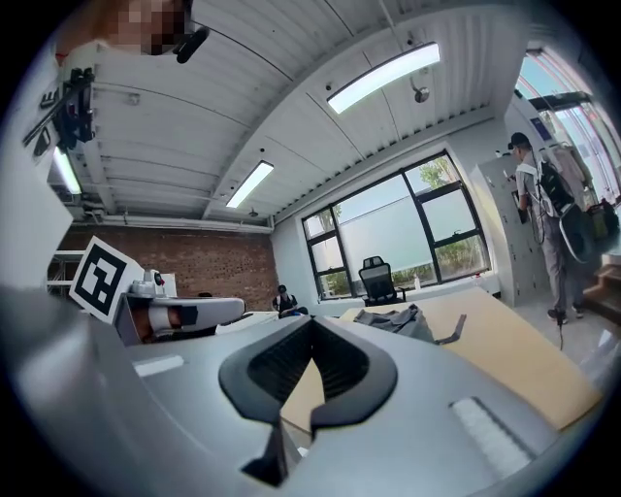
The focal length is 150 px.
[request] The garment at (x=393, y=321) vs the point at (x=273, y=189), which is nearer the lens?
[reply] The closer one is the garment at (x=393, y=321).
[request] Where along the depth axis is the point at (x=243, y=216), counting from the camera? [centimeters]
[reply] 345.8 cm, roughly.
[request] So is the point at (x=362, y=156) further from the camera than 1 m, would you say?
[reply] yes
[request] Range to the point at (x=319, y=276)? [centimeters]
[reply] The camera is 347.2 cm from the point at (x=319, y=276).
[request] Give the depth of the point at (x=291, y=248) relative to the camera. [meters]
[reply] Its depth is about 3.640 m.
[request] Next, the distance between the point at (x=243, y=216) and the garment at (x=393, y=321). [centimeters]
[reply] The distance is about 376.3 cm.
